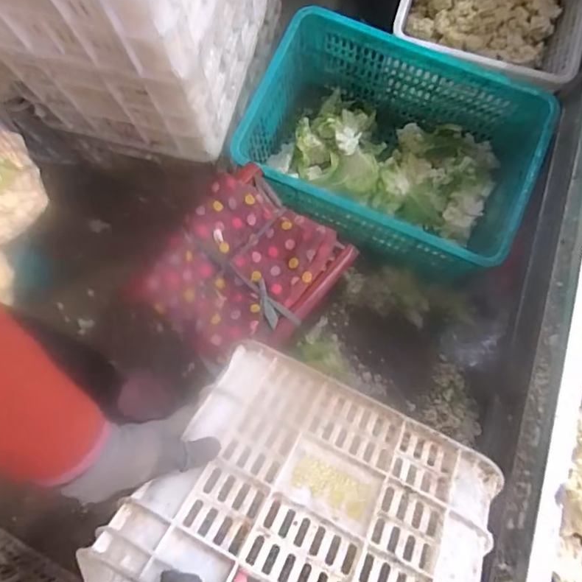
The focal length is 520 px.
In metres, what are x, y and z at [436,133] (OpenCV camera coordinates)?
(0.321, -0.349, 1.110)

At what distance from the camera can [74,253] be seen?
43.25 inches

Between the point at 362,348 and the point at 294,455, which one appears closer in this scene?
the point at 294,455

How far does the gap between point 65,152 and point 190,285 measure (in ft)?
1.61

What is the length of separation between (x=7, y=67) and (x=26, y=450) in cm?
58.9

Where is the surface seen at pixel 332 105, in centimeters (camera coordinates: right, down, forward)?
(9.6, -42.8, 115.2)

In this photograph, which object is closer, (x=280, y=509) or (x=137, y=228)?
(x=280, y=509)

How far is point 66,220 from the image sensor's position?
3.705ft

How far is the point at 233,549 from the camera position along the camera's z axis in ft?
1.54

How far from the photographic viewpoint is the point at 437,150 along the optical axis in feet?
3.65

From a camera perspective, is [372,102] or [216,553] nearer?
[216,553]

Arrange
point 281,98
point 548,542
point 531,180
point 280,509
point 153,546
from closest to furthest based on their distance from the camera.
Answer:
point 153,546 < point 280,509 < point 548,542 < point 531,180 < point 281,98

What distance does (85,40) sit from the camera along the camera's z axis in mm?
606

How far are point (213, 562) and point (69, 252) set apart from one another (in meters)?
0.82

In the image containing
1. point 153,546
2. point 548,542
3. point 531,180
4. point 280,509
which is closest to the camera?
point 153,546

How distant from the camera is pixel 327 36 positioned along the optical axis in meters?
0.98

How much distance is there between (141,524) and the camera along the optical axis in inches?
18.62

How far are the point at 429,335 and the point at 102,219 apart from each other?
750 millimetres

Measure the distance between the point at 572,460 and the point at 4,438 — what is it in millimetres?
644

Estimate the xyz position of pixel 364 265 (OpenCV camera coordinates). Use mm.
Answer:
(160, -59, 1124)

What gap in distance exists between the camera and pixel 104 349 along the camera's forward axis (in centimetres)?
111.0

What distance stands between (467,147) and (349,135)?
10.58 inches

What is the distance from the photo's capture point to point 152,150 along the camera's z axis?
2.980 ft
